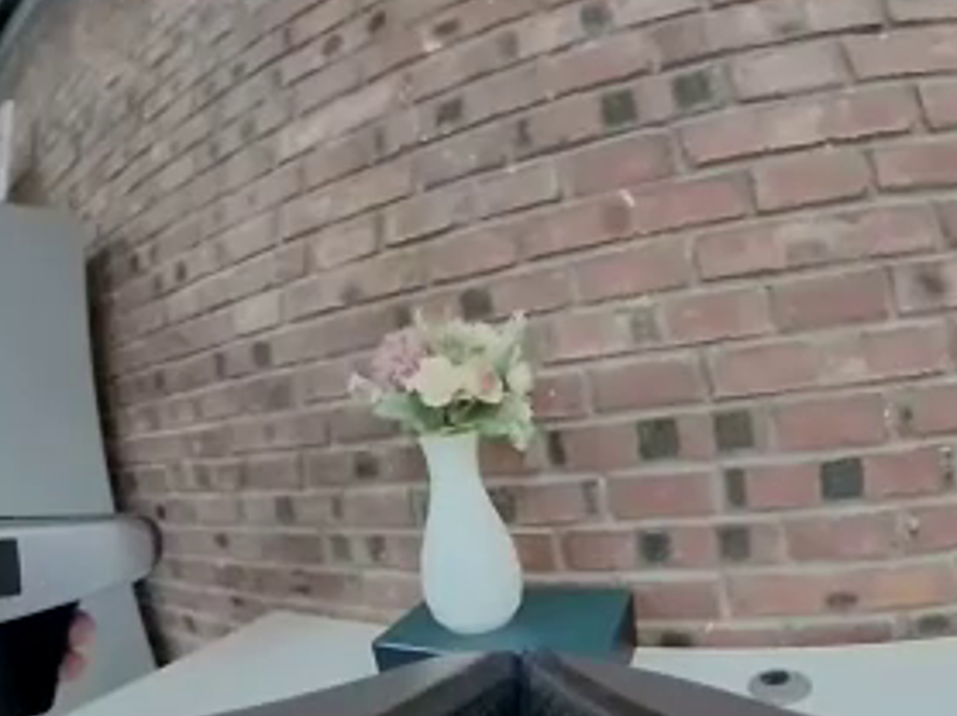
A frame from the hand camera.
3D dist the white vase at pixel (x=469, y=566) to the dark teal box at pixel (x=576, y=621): 123 mm
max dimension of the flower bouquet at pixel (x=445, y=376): 174 mm
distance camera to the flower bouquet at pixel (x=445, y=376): 447 mm
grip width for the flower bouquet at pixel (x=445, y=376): 106 mm
